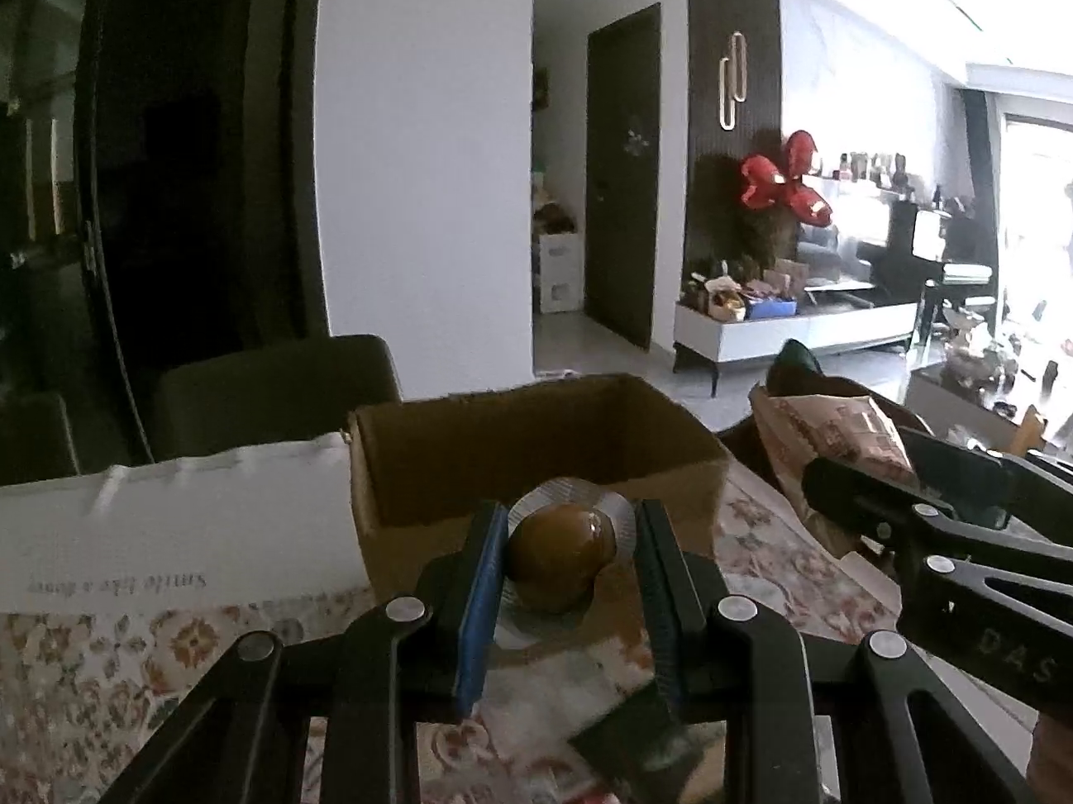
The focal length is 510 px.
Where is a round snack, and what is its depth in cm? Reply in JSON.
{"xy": [559, 549], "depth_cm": 11.0}
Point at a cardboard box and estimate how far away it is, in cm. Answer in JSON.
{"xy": [426, 463], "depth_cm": 39.2}
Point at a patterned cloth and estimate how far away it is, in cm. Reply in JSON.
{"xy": [508, 787], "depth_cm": 23.5}
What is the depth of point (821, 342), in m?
2.658
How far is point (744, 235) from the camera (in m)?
2.640
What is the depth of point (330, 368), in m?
0.655
